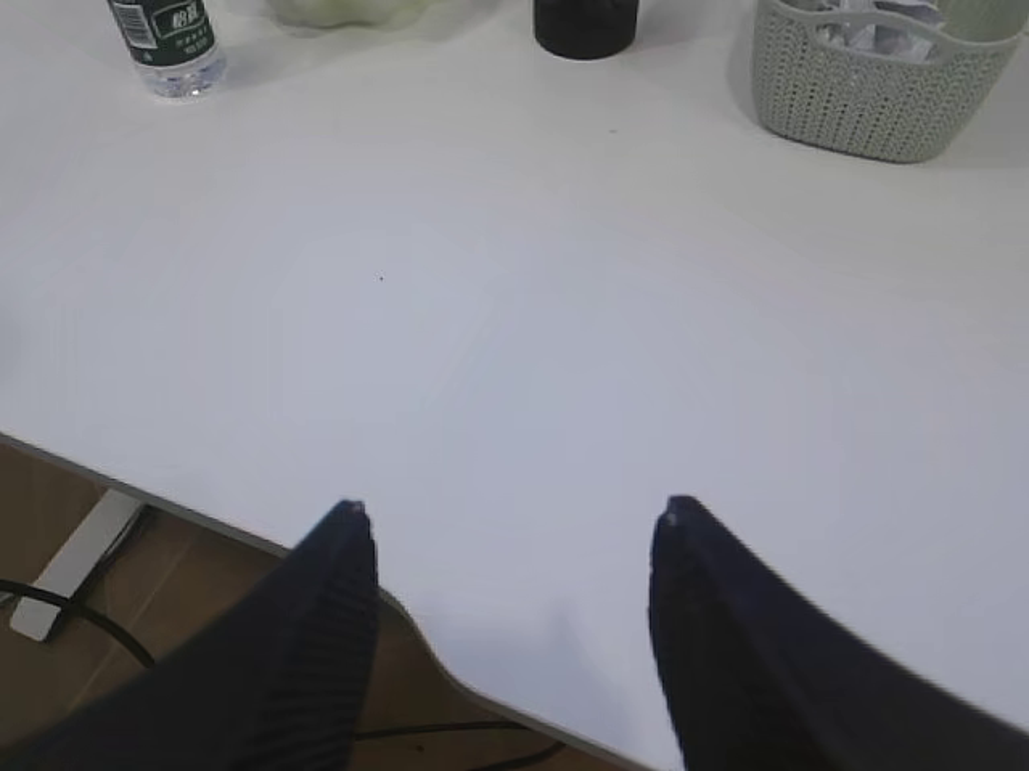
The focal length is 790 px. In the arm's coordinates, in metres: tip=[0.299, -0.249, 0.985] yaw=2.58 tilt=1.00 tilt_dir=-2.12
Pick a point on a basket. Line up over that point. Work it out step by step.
Basket: at (878, 89)
Going straight down, the gripper lands at: (517, 735)
Offset right in the picture ≈ 0.221 m
Offset up in the picture ≈ 0.336 m
Picture right, in the arm's axes = (cos(yaw), sin(yaw)) = (cos(2.58), sin(2.58)) = (-0.846, 0.533)
Picture up, in the arm's axes = (-sin(yaw), cos(yaw)) = (-0.533, -0.846)
Move = offset right · picture right + offset up · picture up = 0.221 · (-0.846, 0.533) + 0.336 · (-0.533, -0.846) = (-0.366, -0.166) m
Goal = tip + move = (0.299, -0.249) + (-0.366, -0.166) = (-0.067, -0.415) m
Distance to move = √((-0.366)² + (-0.166)²) = 0.402 m
Lined up before the move (within 0.02 m)? 0.402 ≥ 0.02, so no
